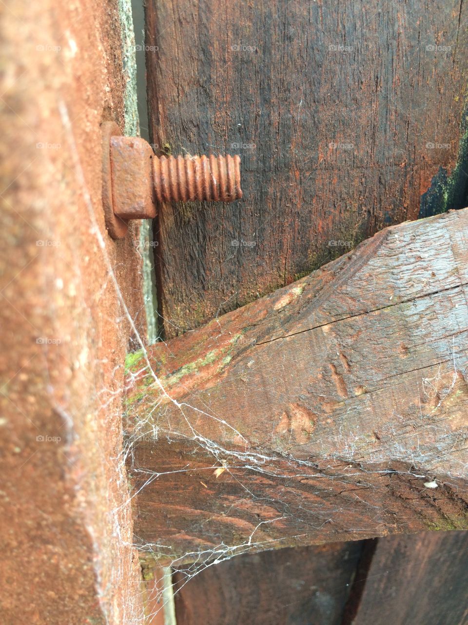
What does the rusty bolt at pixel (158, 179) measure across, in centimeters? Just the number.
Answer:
1.8
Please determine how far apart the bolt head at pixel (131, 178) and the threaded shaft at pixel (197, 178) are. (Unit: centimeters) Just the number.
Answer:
1.7
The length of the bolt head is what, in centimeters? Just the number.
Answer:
1.8
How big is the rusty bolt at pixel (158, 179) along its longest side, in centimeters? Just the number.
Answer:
3.2
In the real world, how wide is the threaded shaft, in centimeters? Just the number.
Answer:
1.0
